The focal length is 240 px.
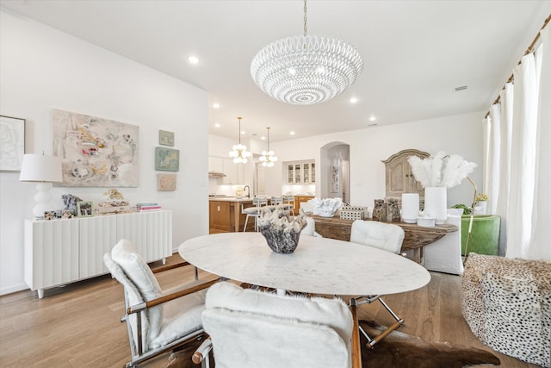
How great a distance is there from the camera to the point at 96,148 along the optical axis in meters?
3.05

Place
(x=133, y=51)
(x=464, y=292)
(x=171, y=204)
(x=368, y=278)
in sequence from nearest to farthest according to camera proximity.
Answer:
(x=368, y=278) < (x=464, y=292) < (x=133, y=51) < (x=171, y=204)

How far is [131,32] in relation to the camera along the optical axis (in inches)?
110

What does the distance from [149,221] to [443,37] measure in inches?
173

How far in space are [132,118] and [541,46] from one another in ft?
16.0

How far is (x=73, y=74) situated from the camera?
2883 mm

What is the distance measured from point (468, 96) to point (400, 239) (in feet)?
15.4

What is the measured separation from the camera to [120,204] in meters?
3.08

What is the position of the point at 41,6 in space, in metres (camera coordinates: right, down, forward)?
(-2.38, -1.80, 2.40)

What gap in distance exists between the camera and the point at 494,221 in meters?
3.34

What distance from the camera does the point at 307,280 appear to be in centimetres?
118

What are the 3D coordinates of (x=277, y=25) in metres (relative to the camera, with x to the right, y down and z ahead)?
(0.02, -1.77, 2.64)

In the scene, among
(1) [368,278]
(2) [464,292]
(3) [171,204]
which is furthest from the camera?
(3) [171,204]

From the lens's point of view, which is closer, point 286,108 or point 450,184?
point 450,184

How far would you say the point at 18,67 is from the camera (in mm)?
2502

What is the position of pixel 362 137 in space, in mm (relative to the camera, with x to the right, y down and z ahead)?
(2691, -1446, 7332)

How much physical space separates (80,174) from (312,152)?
21.8 ft

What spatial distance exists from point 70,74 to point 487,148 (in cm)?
676

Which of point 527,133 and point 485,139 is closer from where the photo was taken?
point 527,133

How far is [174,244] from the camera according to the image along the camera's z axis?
13.0 ft

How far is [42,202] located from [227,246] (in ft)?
7.22

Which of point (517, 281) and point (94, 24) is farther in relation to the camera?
point (94, 24)

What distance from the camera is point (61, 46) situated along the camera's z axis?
9.15 feet
